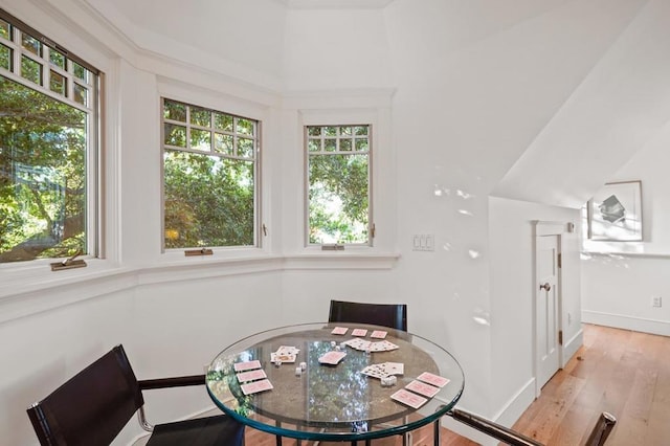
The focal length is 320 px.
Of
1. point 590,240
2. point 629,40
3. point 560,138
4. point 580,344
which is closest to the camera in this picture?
point 629,40

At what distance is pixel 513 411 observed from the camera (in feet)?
7.17

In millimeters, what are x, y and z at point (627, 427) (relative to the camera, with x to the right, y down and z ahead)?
(1932, 1352, 2139)

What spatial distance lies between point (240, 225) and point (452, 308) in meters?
1.62

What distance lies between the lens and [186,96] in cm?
212

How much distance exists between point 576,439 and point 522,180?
165 centimetres

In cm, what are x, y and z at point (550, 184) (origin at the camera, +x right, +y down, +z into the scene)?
(167, -30, 252)

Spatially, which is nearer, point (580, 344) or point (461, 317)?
point (461, 317)

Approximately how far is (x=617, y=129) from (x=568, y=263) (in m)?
1.49

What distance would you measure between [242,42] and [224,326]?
1953 millimetres

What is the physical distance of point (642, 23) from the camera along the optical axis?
150 cm

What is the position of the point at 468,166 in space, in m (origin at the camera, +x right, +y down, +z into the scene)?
(0.86, -0.36, 2.08)

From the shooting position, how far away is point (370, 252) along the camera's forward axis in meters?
2.52

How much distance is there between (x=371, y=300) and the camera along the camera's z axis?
8.25 ft

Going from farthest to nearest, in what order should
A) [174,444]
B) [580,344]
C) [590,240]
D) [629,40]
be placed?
1. [590,240]
2. [580,344]
3. [629,40]
4. [174,444]

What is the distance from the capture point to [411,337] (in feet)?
5.49

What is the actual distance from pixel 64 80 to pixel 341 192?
1.78m

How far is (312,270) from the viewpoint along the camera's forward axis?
2523 mm

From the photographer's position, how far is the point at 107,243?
1720mm

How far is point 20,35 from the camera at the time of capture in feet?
4.31

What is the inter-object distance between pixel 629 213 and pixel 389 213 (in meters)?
3.65

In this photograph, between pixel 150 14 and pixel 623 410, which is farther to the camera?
pixel 623 410

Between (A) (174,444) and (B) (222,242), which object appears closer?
(A) (174,444)
